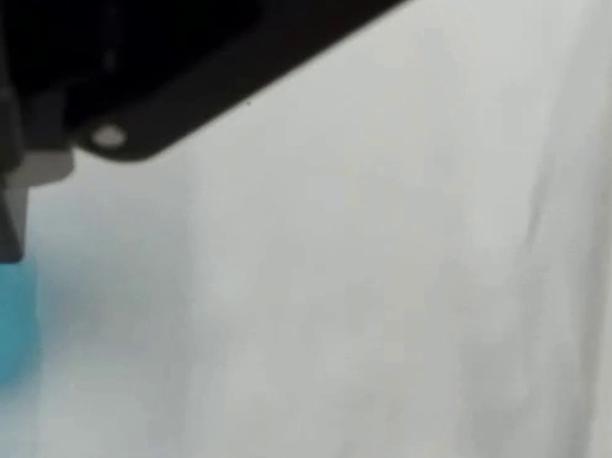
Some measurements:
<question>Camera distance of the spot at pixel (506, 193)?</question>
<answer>About 285mm.</answer>
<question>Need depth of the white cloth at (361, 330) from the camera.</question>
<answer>It's roughly 261mm from the lens.</answer>
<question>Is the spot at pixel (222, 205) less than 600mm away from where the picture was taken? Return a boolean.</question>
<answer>True</answer>
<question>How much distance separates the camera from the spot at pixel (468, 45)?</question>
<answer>Maybe 308mm.</answer>
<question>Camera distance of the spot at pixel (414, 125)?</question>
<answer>The spot at pixel (414, 125) sits about 293mm away.</answer>
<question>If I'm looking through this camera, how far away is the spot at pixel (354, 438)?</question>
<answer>Looks like 247mm.</answer>
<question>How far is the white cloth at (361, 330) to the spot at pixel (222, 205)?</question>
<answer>It comes to 56mm.</answer>
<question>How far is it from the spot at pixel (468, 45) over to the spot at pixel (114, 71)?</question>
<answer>That's roughly 213mm.</answer>
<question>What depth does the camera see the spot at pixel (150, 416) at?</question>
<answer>The depth is 244mm.</answer>
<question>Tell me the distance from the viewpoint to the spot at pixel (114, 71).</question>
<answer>Maybe 112mm.</answer>
